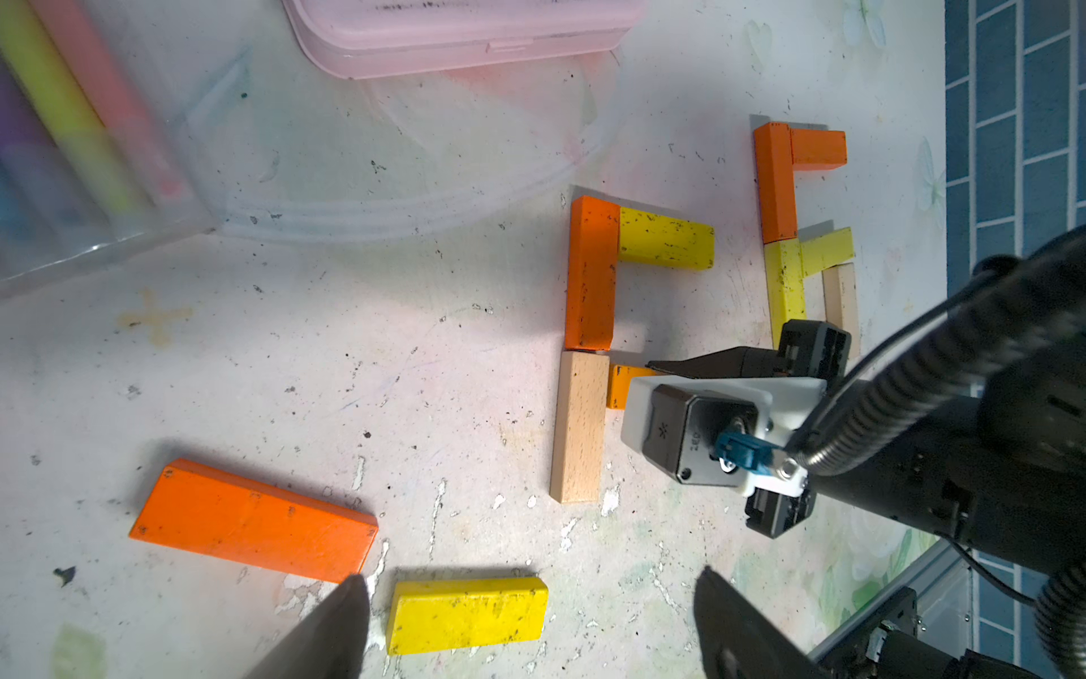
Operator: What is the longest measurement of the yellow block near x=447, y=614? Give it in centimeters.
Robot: I'd guess 9.0 centimeters.
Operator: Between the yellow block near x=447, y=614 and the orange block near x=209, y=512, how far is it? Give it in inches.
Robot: I get 4.8 inches.
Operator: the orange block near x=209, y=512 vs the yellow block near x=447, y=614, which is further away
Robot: Looks like the yellow block.
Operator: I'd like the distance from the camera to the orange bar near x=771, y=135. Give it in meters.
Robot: It's about 0.312 meters away.
